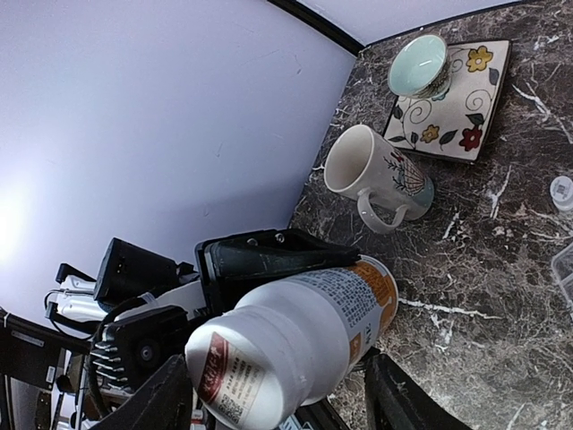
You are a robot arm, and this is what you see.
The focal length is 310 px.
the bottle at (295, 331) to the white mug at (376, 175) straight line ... 28 cm.
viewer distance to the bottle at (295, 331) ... 9 cm.
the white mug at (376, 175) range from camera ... 33 cm.
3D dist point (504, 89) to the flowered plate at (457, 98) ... 8 cm.
